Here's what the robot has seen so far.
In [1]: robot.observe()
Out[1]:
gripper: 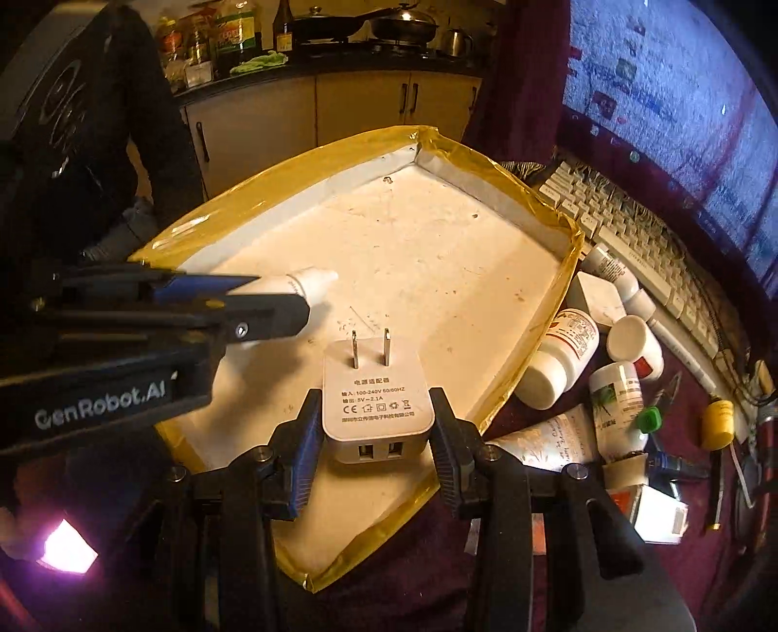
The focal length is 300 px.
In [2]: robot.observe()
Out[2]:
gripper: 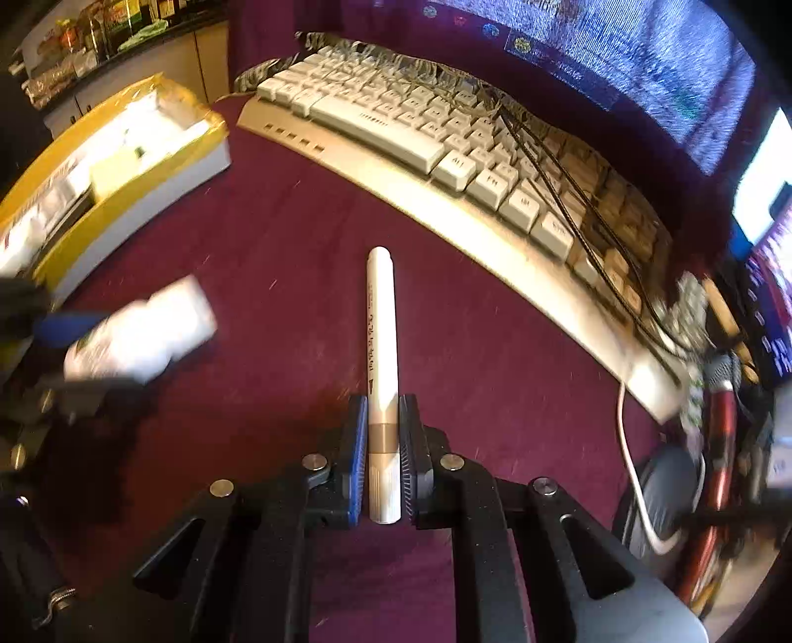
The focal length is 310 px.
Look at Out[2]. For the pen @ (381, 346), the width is 1.2 cm.
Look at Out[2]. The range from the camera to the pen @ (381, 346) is 12.9 cm.
